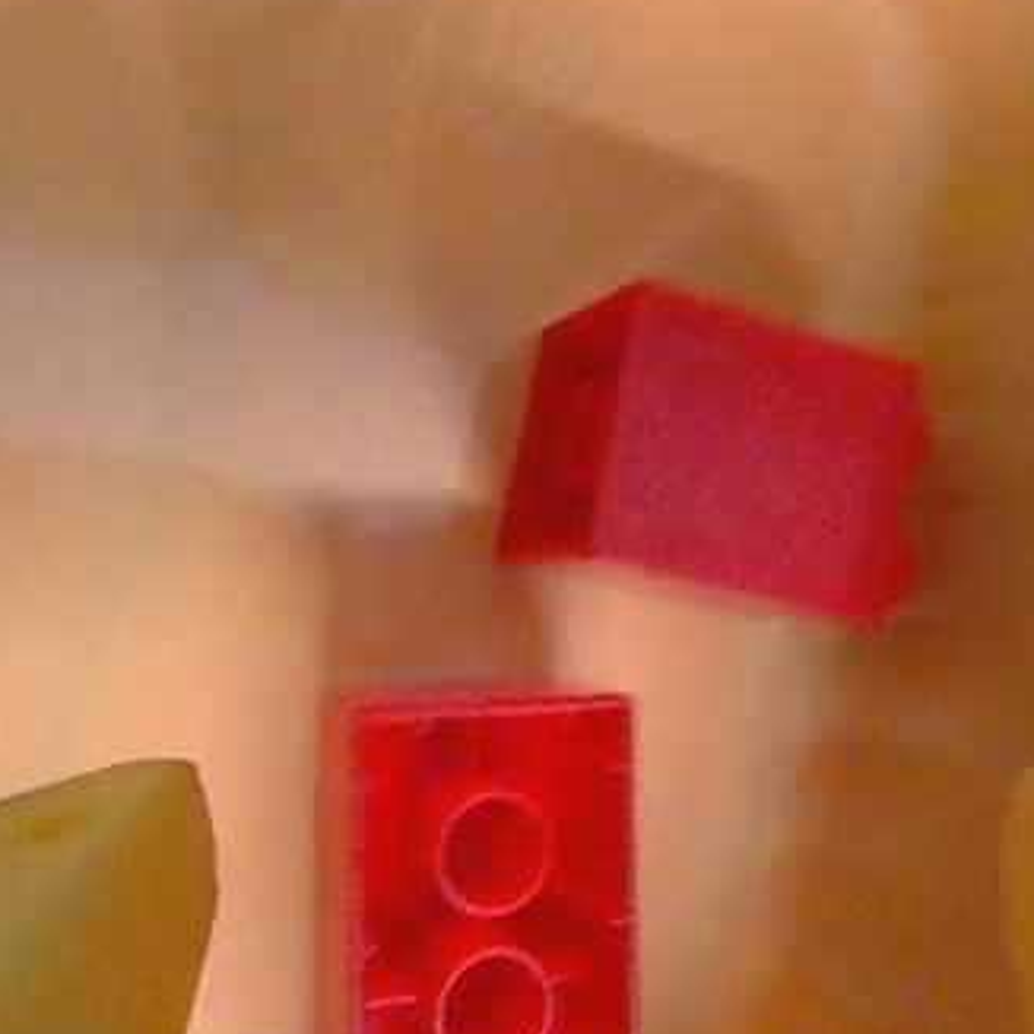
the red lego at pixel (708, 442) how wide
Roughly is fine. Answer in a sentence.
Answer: The red lego at pixel (708, 442) is approximately 3 cm in width.
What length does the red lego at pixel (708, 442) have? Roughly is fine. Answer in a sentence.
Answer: Taking its longest dimension, the red lego at pixel (708, 442) measures about 5 cm.
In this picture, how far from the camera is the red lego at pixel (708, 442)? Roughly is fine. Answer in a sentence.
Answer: The camera sees the red lego at pixel (708, 442) at a depth of 14 cm.
